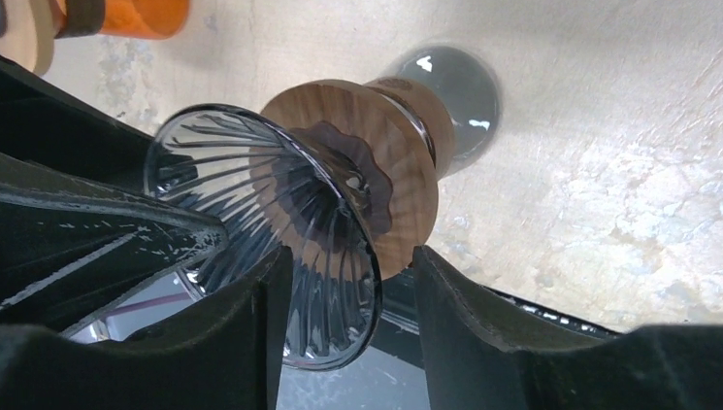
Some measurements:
Prompt: Depth comparison between the point at (213, 269) and the point at (501, 108): which is farther?
Response: the point at (501, 108)

Prompt: What's the range from the camera to the point at (498, 328)? Roughly is fine.
Response: 0.08m

Prompt: Estimate the real-world distance between the point at (521, 20) and the point at (213, 269). Roughly is fine.
Response: 0.23m

Prompt: Of the point at (521, 20) and the point at (52, 179), which has the smaller depth?
Response: the point at (52, 179)

Prompt: How far does the point at (595, 91) lie from the point of view of this shot? Roughly is fine.
Response: 0.25m

Prompt: What's the range from the camera to the point at (10, 143)? Roughly is fine.
Response: 0.15m

